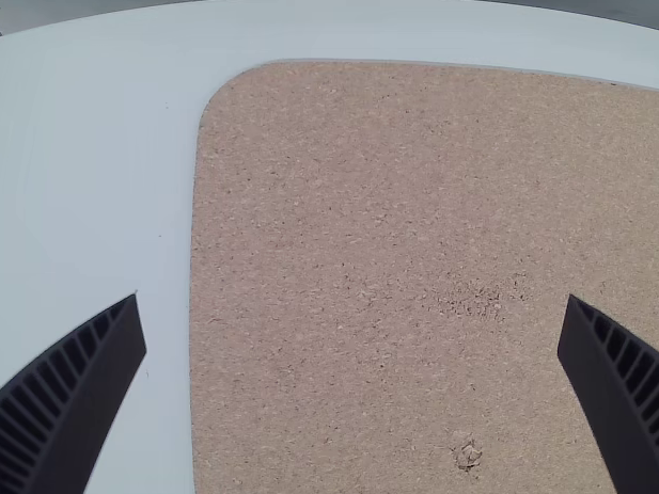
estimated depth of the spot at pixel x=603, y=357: 0.103 metres
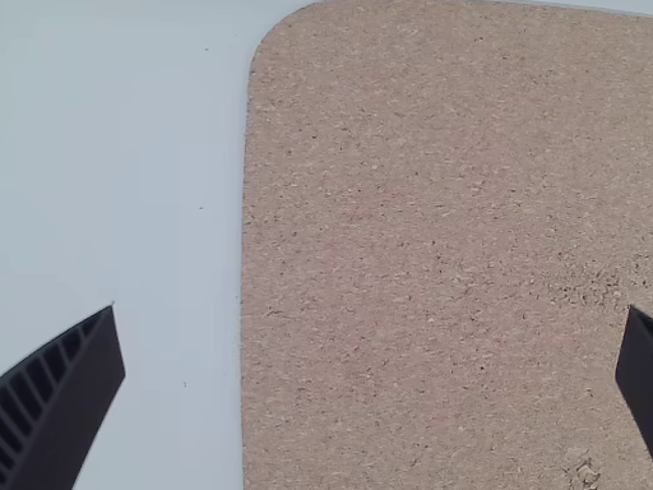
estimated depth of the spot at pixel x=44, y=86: 0.263 metres
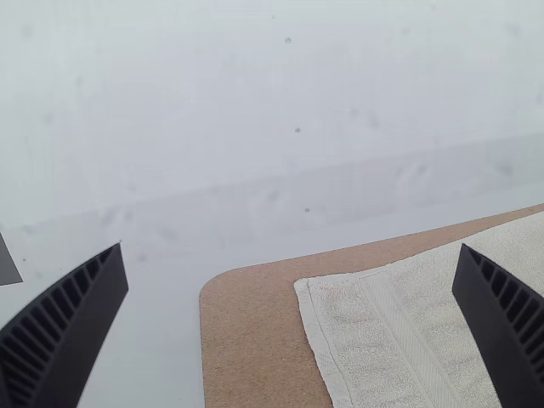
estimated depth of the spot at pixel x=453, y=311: 0.372 metres
